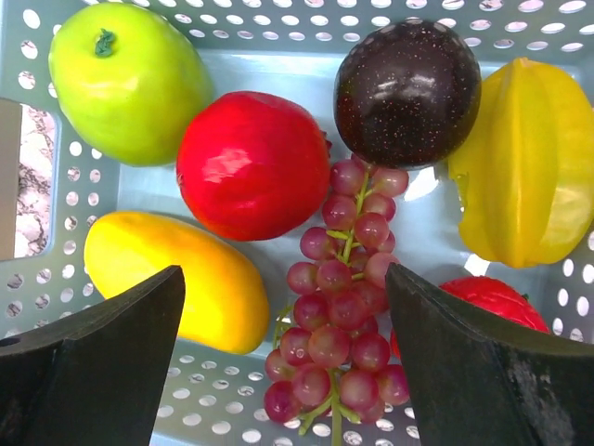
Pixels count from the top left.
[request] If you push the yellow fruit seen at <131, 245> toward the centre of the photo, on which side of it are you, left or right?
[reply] left
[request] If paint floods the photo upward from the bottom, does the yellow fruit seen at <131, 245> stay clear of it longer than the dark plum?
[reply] no
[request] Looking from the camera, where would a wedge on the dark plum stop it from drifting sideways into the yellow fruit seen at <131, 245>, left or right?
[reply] left
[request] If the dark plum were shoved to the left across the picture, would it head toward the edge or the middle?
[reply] the middle
